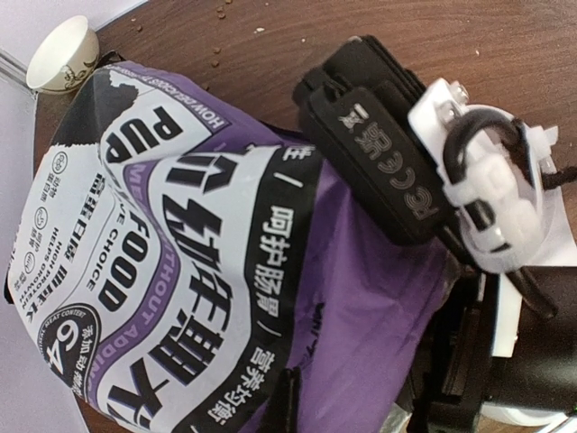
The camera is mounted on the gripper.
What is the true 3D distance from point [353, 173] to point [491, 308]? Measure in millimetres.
57 mm
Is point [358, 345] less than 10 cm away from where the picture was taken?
yes
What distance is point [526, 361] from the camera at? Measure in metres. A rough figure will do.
0.07 m
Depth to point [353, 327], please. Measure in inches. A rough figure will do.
3 in
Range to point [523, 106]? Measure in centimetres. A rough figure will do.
25 cm
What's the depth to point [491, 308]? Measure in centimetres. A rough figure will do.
7 cm
